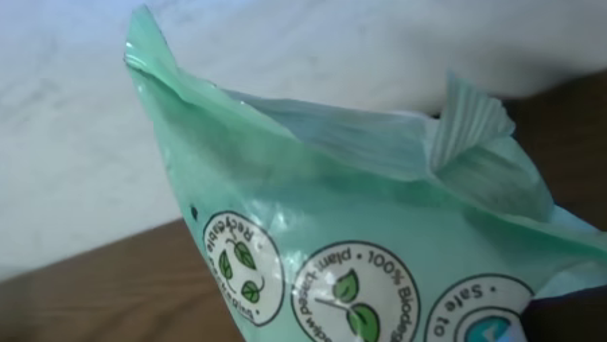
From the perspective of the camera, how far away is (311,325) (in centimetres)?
6.0

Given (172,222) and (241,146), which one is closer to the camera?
(241,146)

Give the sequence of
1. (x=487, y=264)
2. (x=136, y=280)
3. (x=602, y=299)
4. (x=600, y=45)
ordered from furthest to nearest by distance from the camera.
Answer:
(x=136, y=280), (x=600, y=45), (x=602, y=299), (x=487, y=264)

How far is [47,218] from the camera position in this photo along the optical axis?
364 mm

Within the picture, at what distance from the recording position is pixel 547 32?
19.7cm

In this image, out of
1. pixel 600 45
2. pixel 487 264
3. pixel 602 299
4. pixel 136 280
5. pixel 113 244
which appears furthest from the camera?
pixel 113 244

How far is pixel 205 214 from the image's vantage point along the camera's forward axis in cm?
7.1

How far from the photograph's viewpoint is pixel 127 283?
1.202 ft

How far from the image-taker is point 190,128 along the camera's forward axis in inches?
2.85

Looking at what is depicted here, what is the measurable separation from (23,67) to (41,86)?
0.042ft

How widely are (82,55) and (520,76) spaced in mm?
216

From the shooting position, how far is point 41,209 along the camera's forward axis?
1.149 ft

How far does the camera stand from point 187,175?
0.238 feet

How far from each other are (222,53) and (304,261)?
0.554ft

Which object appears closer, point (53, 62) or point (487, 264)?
point (487, 264)

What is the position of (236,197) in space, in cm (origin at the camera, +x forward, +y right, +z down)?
(6.7, -1.0, 0.4)

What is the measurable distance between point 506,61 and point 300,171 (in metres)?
0.187

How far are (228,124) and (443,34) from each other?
0.160 meters

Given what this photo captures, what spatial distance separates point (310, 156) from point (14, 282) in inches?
21.77

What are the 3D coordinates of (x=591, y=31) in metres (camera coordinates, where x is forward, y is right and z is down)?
(0.196, 0.132, -0.064)

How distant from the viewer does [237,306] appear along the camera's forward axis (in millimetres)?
66

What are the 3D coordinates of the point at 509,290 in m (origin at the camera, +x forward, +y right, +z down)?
(0.060, 0.029, 0.017)
